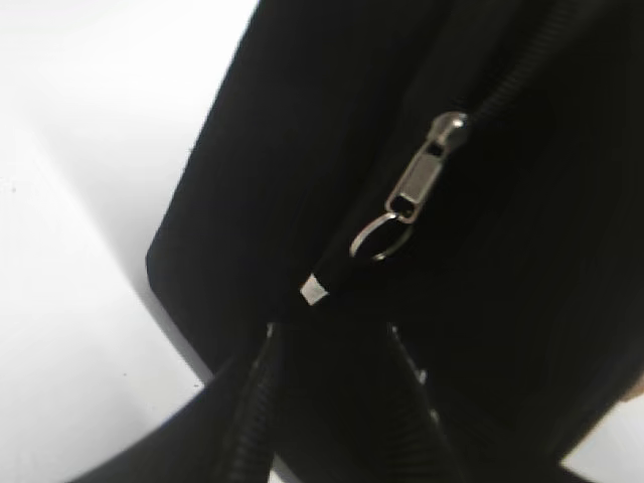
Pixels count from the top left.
[request] Could you estimate how far the surface at <224, 54> is from the camera?
[reply] 0.351 meters
[request] How far from the camera would you say the surface at <432, 417> is?
[reply] 0.079 meters
[request] The surface at <89, 357> and the surface at <432, 417>: distance?
[reply] 0.146 meters
[request] What's the range from the camera to the surface at <146, 320>?
[reply] 0.200 meters
[request] So how far is the surface at <186, 58> from the surface at <147, 306>?
[reply] 0.191 meters
[request] What is the distance between the camera and the surface at <147, 306>?
[reply] 0.204 meters
[request] What's the spatial distance between the surface at <151, 388> and the surface at <224, 54>?
[reply] 0.248 meters
